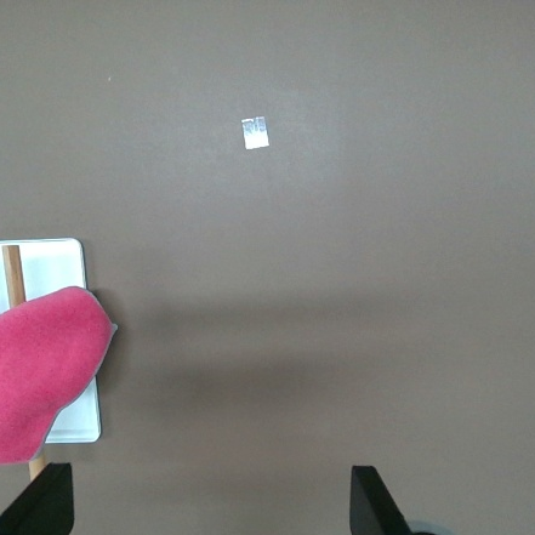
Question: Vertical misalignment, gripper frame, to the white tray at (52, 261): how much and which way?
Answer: It's 7.0 cm up.

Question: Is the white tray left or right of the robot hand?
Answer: Pretty sure it's left.

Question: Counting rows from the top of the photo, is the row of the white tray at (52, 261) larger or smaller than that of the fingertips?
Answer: The row number is smaller for the white tray at (52, 261).

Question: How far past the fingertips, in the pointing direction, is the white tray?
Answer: Close to 35.9 cm.

